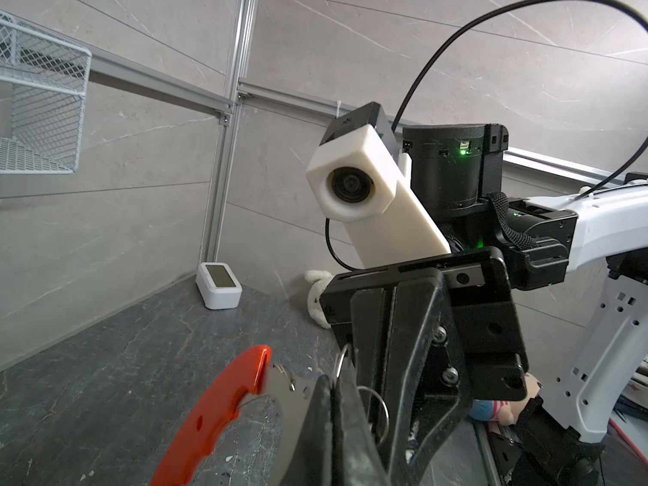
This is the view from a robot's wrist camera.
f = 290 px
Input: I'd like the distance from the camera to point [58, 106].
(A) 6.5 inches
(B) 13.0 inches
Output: B
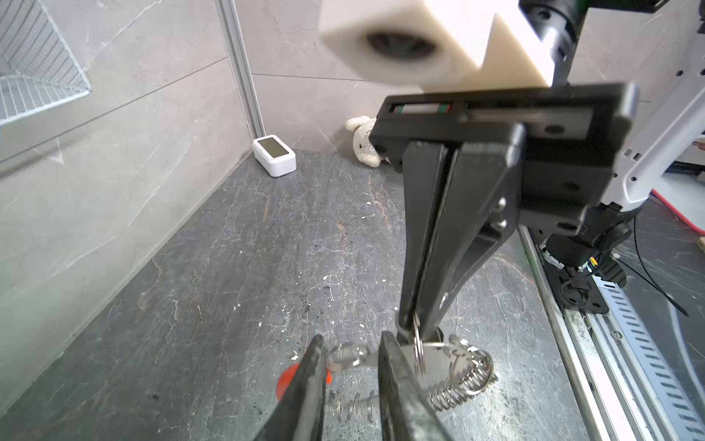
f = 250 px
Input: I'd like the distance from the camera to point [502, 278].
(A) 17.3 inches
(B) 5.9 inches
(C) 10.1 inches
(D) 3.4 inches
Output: A
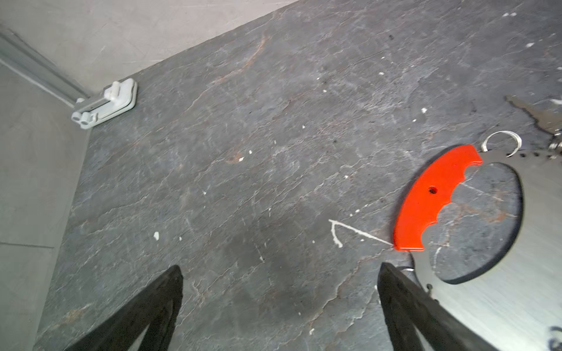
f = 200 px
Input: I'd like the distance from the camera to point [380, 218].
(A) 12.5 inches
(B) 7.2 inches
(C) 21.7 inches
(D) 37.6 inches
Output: B
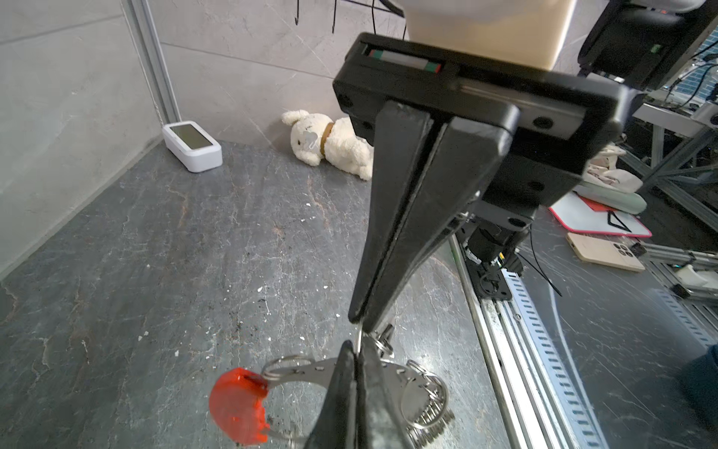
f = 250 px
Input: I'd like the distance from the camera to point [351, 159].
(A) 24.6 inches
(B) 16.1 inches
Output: A
